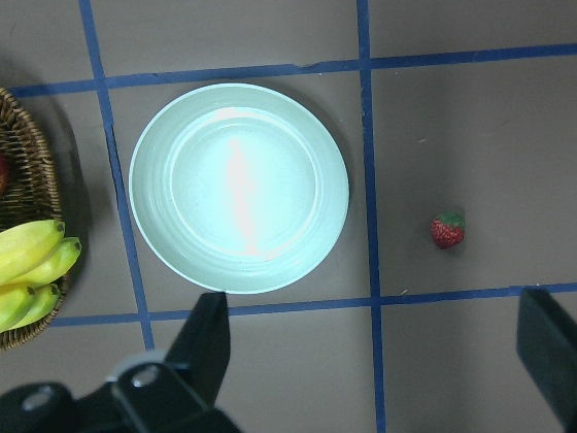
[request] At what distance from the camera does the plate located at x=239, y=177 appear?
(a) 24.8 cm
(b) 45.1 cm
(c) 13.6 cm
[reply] b
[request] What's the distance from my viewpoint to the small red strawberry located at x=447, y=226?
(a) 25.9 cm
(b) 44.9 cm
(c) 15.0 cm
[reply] b
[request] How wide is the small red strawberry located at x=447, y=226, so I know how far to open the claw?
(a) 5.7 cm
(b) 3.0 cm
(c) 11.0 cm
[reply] b
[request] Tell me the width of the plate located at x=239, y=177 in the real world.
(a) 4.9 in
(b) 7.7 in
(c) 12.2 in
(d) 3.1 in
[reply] b
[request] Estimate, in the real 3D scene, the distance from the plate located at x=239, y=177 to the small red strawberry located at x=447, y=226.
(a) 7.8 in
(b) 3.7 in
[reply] a
